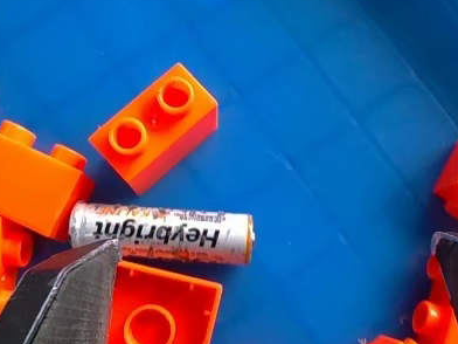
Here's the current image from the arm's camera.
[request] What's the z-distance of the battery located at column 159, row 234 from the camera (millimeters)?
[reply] 114 millimeters
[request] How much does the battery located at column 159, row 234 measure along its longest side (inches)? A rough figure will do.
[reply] 2 inches
